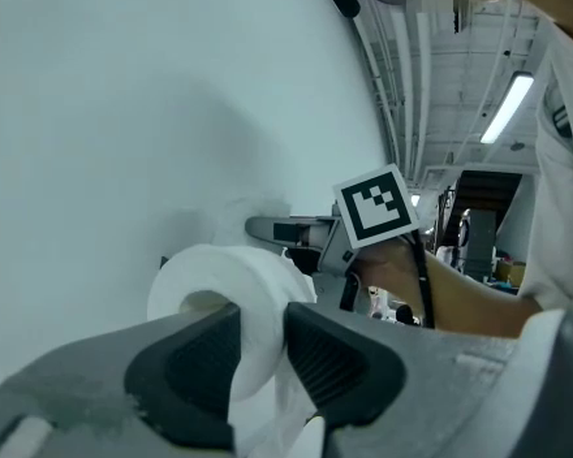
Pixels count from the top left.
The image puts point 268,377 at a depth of 113mm.
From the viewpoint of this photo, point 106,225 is 161mm away.
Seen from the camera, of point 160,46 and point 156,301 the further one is point 160,46.
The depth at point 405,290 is 212mm.
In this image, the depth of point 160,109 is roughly 178mm.
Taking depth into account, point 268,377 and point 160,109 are 284mm apart.
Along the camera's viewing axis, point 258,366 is 111mm out.
